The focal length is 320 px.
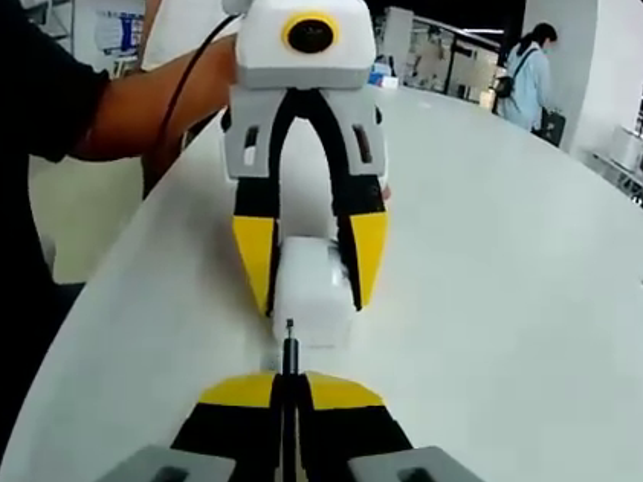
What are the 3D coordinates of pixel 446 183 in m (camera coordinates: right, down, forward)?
(0.164, -0.073, 0.393)

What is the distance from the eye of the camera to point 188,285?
0.18 metres

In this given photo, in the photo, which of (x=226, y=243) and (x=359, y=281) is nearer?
(x=359, y=281)

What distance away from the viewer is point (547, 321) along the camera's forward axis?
198mm

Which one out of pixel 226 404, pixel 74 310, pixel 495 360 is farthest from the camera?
pixel 495 360

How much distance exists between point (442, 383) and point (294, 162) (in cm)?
29.7

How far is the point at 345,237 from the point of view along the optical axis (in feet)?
0.56

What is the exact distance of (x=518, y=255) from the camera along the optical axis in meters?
0.27

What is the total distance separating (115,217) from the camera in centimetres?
148.0

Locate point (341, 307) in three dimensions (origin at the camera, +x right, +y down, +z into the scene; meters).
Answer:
(0.010, 0.031, 0.149)

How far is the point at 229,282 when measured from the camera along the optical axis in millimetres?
192

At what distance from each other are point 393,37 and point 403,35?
23.1cm

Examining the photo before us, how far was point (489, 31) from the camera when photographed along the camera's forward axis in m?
4.46

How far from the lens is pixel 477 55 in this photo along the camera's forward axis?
16.020 feet

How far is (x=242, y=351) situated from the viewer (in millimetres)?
151

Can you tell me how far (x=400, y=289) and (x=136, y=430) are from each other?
0.576 ft

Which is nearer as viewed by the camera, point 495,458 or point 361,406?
point 361,406

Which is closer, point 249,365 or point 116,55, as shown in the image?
point 249,365

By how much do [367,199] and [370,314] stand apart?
6.8 centimetres

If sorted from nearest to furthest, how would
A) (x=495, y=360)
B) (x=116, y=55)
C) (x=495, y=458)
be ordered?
(x=495, y=458) < (x=495, y=360) < (x=116, y=55)

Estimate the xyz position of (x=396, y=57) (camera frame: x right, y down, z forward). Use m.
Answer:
(1.578, -3.646, 5.592)

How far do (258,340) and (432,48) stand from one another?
266.65 inches

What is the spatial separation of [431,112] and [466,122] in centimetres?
12.2
